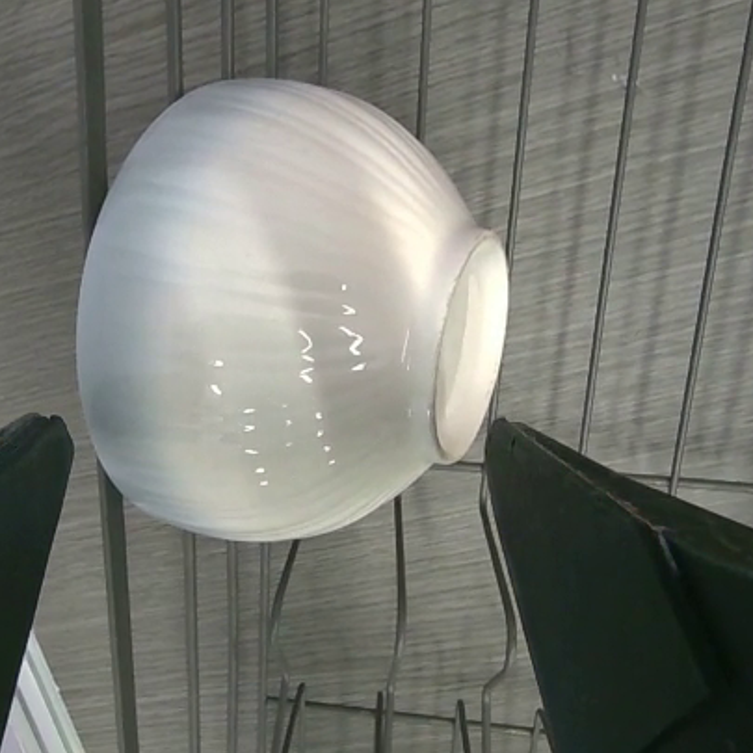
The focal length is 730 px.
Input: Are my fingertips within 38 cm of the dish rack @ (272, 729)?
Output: yes
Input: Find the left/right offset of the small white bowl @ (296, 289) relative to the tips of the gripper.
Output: Estimate: 0.4 cm to the right.
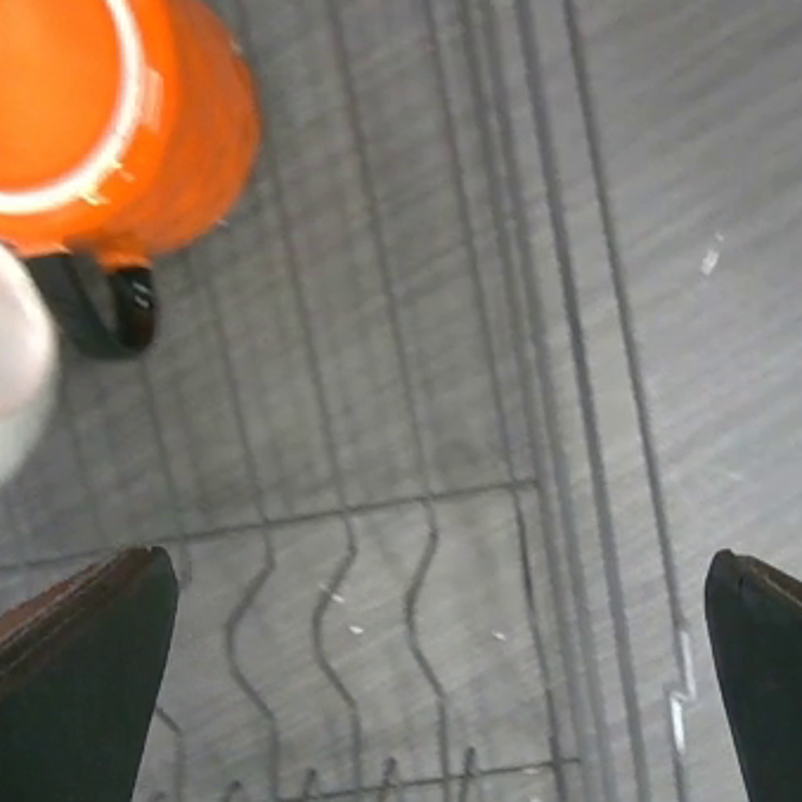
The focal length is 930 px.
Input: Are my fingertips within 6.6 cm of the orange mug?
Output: no
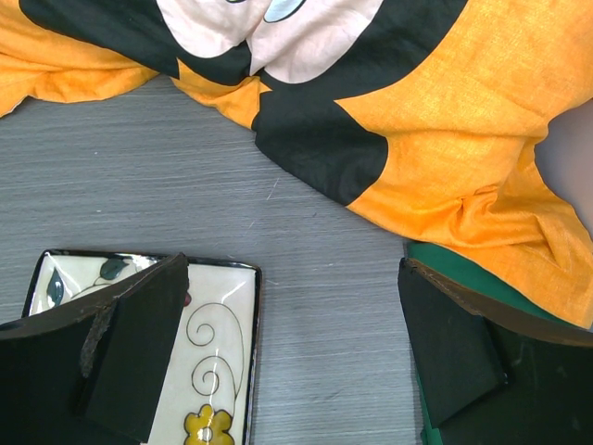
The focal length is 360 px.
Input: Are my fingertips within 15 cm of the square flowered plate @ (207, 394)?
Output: no
